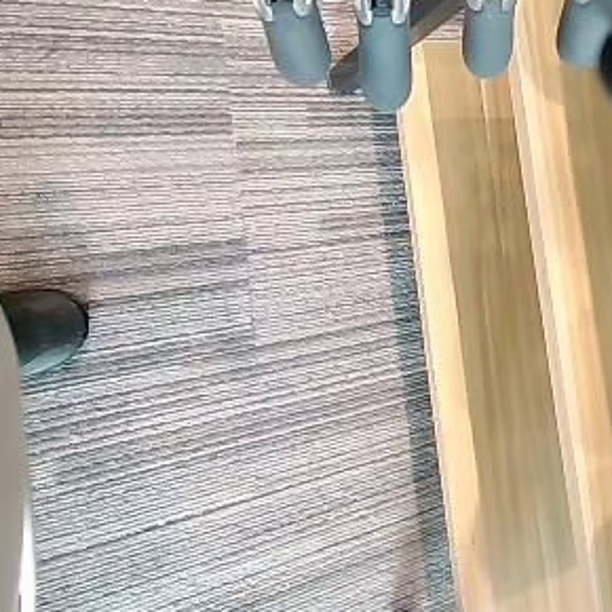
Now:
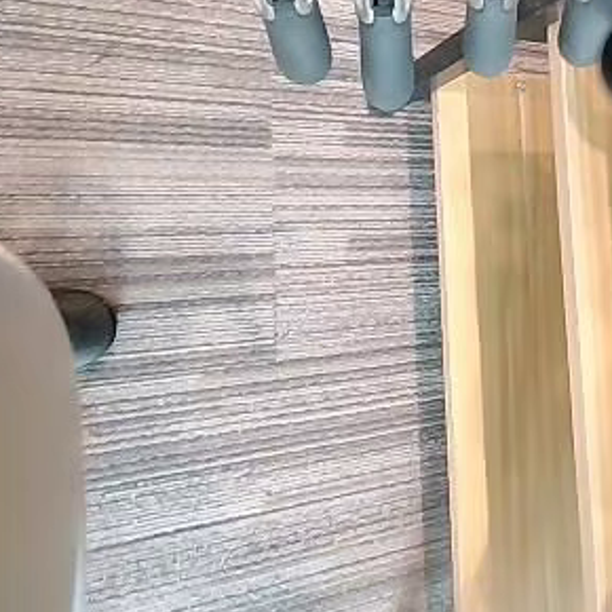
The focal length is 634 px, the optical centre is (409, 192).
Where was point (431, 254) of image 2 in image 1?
[403, 229]
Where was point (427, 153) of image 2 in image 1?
[391, 128]
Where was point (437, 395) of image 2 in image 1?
[420, 367]
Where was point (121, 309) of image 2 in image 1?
[92, 305]
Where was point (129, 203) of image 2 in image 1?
[91, 198]
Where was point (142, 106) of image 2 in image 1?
[96, 99]
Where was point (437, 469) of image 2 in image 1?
[426, 440]
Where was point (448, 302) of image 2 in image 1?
[423, 275]
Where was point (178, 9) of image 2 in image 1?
out of view
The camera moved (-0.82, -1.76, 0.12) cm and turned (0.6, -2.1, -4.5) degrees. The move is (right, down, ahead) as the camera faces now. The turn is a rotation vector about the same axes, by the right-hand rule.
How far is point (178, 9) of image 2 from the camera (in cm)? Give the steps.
In image 1: out of view, so can't triangulate
Depth ≈ 55.8 cm
